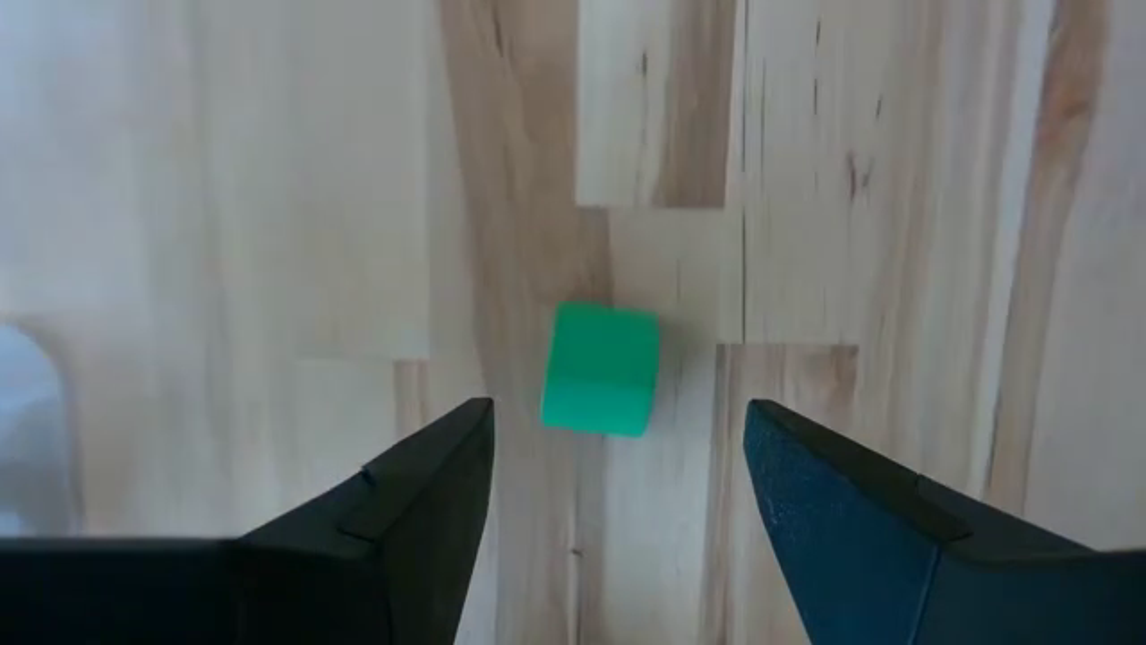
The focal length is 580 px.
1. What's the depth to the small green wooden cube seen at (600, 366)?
6.5 in
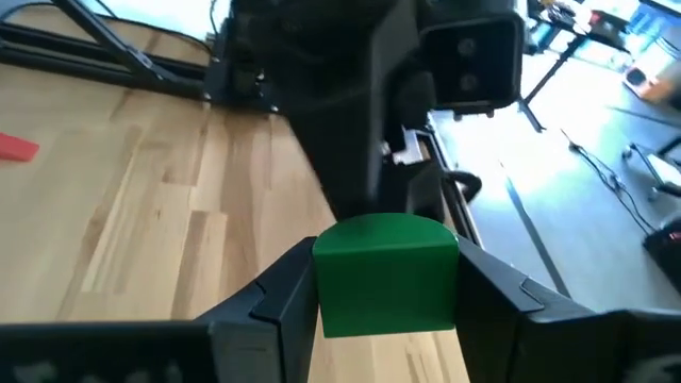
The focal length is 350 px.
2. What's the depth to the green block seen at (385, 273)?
3.5 in
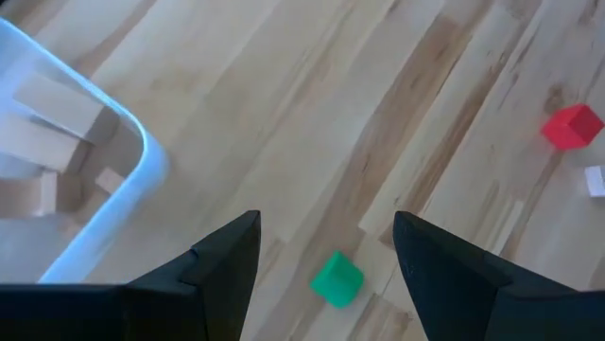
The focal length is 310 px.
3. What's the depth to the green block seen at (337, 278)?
10.1 in
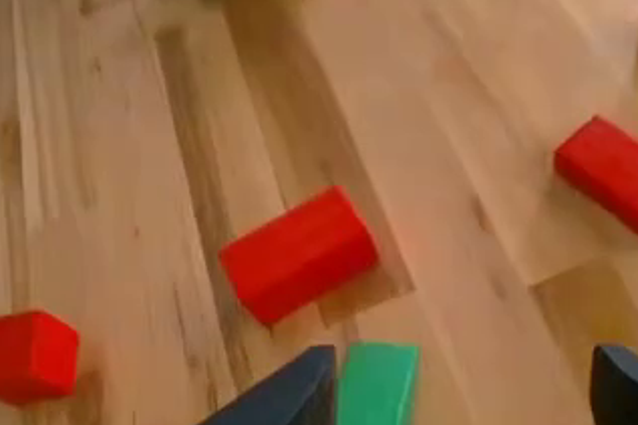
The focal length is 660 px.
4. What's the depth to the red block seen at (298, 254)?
10.8 in
